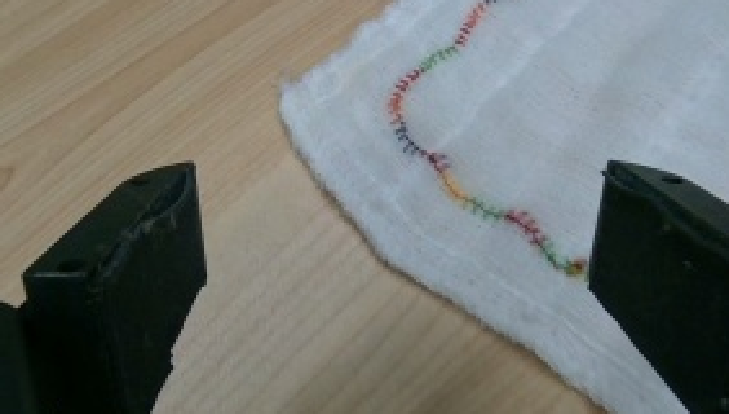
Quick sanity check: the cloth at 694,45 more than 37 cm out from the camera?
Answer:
No.
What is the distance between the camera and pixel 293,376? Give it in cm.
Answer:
13.4 cm.
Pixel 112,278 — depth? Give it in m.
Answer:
0.069 m.
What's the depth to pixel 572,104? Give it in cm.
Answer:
17.2 cm.
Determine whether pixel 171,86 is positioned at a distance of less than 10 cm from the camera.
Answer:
No.
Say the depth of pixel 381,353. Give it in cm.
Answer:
13.6 cm.
